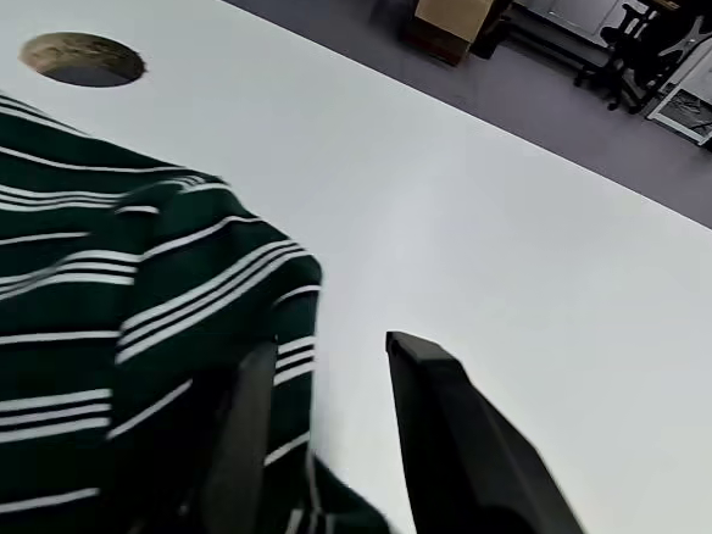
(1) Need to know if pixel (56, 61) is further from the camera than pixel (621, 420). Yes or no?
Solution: Yes
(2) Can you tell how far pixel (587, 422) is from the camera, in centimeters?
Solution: 17.3 cm
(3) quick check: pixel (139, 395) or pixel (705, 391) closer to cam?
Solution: Pixel (139, 395)
